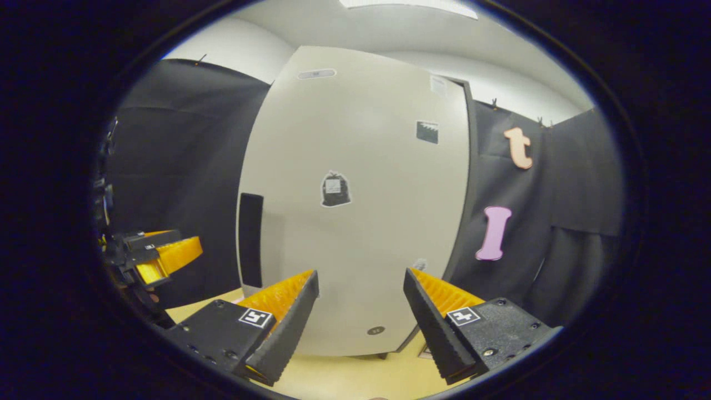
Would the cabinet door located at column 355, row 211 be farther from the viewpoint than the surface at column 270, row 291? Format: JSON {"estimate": true}
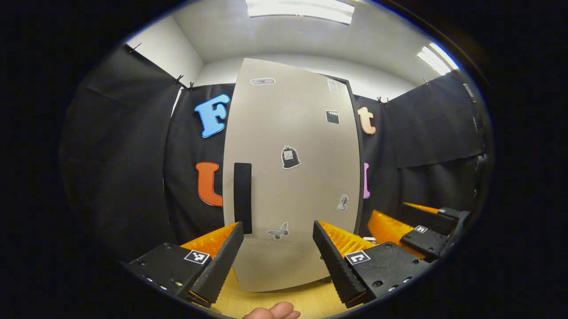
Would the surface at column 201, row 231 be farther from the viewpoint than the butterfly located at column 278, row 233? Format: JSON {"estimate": true}
